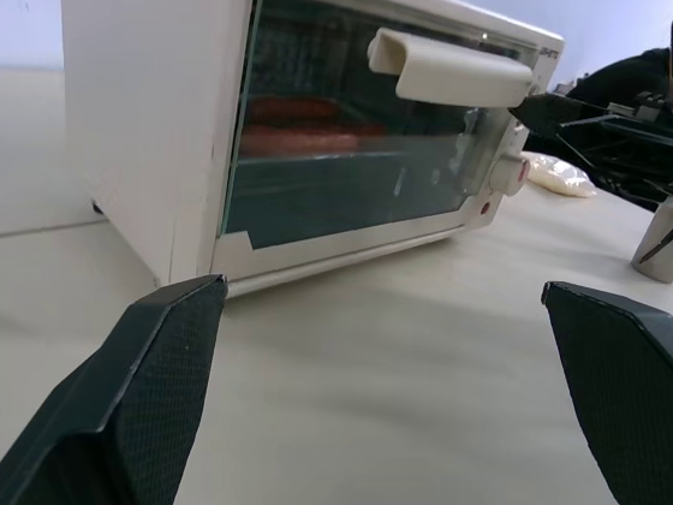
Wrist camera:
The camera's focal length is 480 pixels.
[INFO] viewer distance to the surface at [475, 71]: 25 centimeters
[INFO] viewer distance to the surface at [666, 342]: 7 centimeters
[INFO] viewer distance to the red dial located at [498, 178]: 38 centimeters
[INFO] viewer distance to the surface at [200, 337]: 9 centimeters
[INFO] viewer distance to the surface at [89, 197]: 36 centimeters
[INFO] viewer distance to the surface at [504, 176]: 38 centimeters
